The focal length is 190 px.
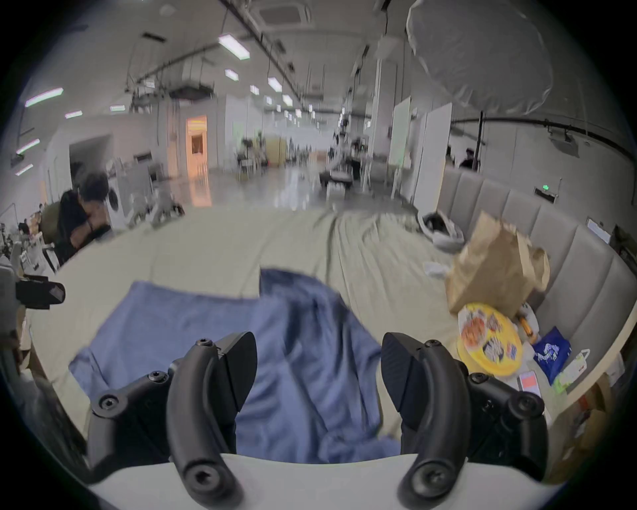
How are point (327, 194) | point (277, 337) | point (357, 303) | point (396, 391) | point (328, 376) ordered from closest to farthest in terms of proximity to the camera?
point (396, 391), point (328, 376), point (277, 337), point (357, 303), point (327, 194)

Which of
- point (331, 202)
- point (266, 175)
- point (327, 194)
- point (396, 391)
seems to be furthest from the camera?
point (266, 175)

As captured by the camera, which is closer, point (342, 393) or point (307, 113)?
point (342, 393)

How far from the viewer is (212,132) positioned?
5049 mm

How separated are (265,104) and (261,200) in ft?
16.809

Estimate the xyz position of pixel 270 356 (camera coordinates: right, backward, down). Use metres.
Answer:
(-0.082, -0.289, 0.172)

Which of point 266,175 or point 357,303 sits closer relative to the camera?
point 357,303

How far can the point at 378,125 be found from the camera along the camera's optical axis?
441.6 cm

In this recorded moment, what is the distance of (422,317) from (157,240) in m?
0.960

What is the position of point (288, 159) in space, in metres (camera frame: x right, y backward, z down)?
(-1.074, -6.234, -3.475)

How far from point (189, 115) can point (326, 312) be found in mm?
8193

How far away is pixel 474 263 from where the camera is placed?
324mm

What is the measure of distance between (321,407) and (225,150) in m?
7.304

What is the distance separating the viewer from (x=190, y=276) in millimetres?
440

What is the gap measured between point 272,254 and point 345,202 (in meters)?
2.733

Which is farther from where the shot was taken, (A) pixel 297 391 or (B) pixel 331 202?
(B) pixel 331 202

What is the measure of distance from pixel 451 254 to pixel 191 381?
0.844 metres

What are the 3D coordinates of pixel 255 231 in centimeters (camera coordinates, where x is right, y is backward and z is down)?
(-24.4, -70.5, -9.3)

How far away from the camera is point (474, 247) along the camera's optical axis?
33.0cm

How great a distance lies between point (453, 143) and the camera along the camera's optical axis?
17.497 feet

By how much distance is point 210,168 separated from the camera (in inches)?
223.36

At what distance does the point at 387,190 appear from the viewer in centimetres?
429.7

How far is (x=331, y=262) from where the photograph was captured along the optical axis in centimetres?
55.5
